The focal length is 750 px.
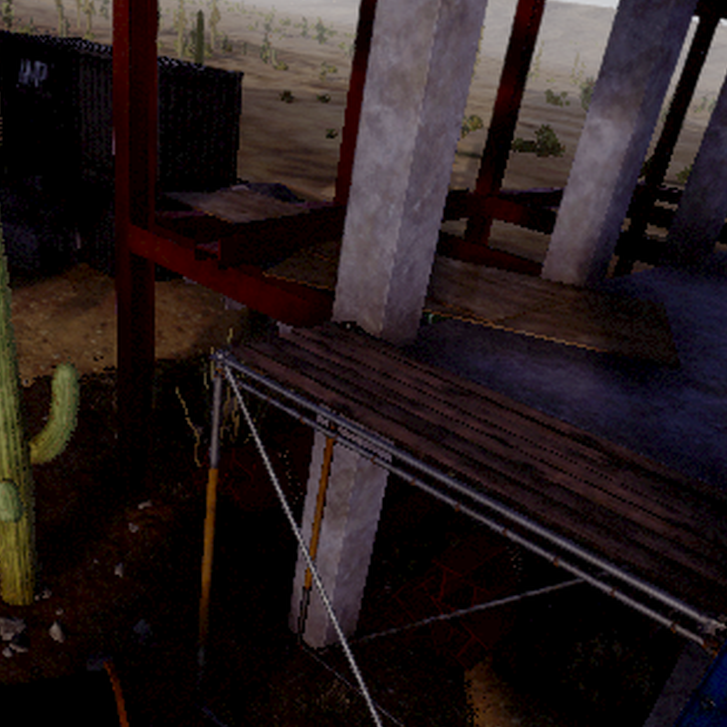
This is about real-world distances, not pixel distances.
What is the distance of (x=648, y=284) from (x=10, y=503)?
8.99 m

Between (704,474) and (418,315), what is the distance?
293cm

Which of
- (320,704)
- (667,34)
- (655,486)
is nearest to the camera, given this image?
(655,486)

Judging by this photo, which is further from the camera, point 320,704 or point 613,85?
point 613,85

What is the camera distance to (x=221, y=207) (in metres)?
10.9

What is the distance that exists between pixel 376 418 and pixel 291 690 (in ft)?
13.9

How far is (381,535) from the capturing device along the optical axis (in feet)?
35.1

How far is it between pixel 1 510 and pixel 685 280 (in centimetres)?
1009

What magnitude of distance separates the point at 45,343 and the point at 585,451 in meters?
12.6

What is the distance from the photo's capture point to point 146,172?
968 centimetres

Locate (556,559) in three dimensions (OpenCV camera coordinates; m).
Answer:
(1.10, 1.15, 4.23)

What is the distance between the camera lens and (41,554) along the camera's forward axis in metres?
9.22

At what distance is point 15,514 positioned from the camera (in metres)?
7.39

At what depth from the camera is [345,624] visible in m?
8.62

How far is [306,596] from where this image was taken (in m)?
8.13

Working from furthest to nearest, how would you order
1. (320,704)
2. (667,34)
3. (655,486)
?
(667,34), (320,704), (655,486)

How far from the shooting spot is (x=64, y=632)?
7.96 metres

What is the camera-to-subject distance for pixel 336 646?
26.3 ft

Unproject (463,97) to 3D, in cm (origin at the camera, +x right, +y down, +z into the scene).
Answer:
(78, -207, 679)

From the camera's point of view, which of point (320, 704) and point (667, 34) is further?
point (667, 34)

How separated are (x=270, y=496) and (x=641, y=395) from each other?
5318mm

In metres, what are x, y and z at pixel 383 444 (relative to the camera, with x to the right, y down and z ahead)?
(0.12, 0.58, 4.97)
